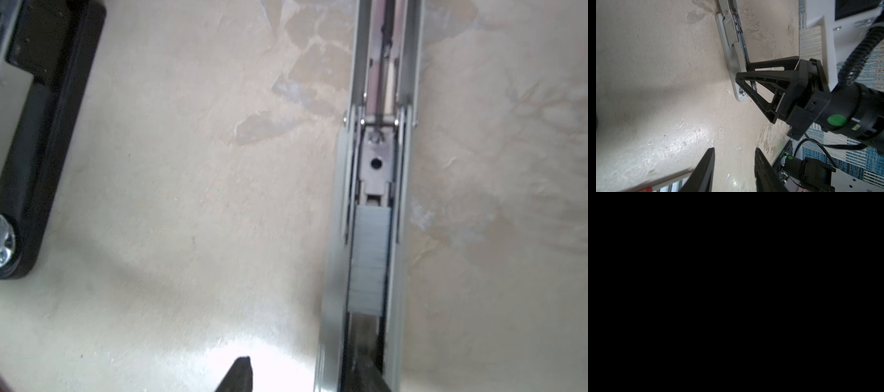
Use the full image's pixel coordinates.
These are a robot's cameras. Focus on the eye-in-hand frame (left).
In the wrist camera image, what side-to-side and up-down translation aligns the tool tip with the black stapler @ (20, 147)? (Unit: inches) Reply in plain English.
Jog 5.8 inches to the left and 2.1 inches up.
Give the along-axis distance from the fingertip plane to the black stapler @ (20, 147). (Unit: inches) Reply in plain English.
3.4 inches more.
